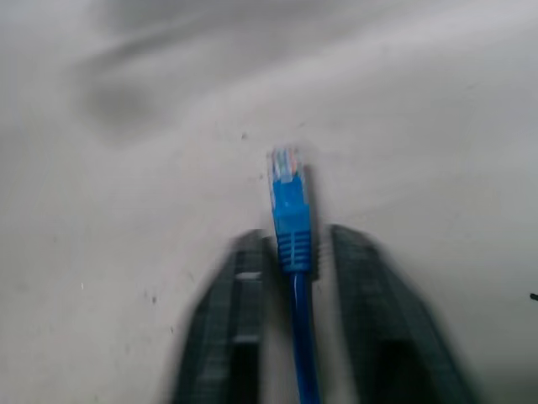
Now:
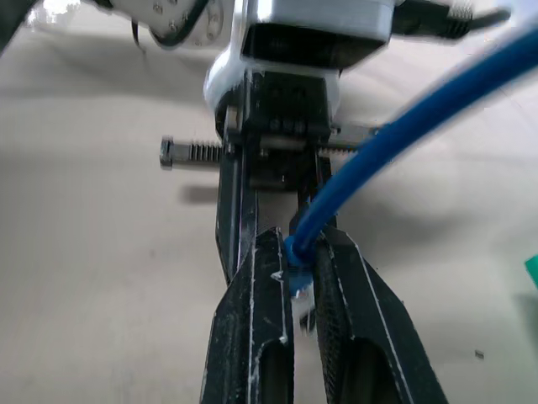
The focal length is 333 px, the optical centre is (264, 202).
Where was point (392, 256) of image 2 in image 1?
[356, 227]
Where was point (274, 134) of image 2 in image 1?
moved
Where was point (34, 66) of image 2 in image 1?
out of view
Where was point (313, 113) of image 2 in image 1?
moved
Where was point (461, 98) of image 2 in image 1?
on the gripper
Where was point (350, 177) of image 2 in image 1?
on the gripper
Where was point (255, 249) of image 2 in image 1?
on the gripper
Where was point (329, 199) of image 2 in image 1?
on the gripper
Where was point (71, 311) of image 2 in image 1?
out of view
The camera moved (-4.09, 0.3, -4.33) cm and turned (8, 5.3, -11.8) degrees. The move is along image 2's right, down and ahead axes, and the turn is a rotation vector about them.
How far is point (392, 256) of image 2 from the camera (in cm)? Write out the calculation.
Same point in image 1: (356, 227)
Lens distortion: small
With the camera's turn undone = (356, 227) rotated by (-8, -5.3, 11.8) degrees = (314, 289)
Disparity in x = 314 − 392 = -78 px
Pixels from centre = 314 − 264 = 50 px
Depth = (focal length × move right − pixels from centre × move ahead) / disparity = (333 × (-4.09) − 50 × (-4.33)) / (-78) = (-1361.97 − (-216.5)) / (-78) = -1145.47 / (-78) = 14.7 cm
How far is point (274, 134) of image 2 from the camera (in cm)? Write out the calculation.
Same point in image 1: it moved, so can't triangulate
Estimated depth ≈ 11.6 cm
